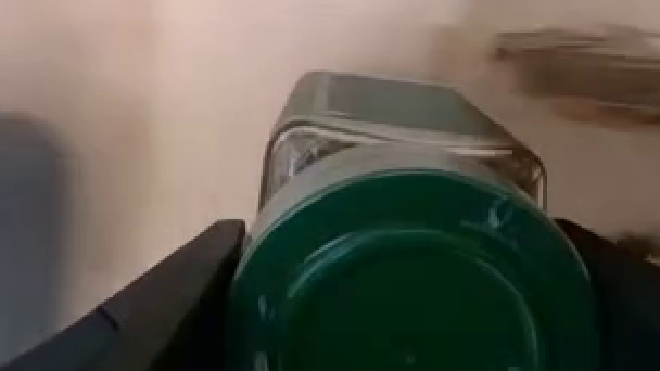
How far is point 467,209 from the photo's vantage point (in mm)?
75

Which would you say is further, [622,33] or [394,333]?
[622,33]

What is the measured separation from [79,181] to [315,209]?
0.588 ft

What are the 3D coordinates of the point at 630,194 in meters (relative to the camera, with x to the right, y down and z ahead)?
(0.090, 0.002, 0.211)

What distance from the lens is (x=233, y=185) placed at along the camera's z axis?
8.98 inches

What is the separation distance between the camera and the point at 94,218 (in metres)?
0.237

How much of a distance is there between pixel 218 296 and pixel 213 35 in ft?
0.495

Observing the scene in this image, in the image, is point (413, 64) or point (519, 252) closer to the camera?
point (519, 252)

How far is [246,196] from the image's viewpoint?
228 millimetres

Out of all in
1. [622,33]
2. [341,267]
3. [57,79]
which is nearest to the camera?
[341,267]

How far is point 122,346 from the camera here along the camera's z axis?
0.067m

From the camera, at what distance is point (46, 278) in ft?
0.799

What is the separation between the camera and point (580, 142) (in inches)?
8.27

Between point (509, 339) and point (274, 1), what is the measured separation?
160 mm

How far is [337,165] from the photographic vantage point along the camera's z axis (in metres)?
0.082

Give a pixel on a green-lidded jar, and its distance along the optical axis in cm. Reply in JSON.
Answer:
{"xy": [413, 311], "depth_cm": 7.6}

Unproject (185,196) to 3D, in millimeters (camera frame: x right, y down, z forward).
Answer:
(-47, 3, 231)

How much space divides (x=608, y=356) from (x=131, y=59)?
0.181m
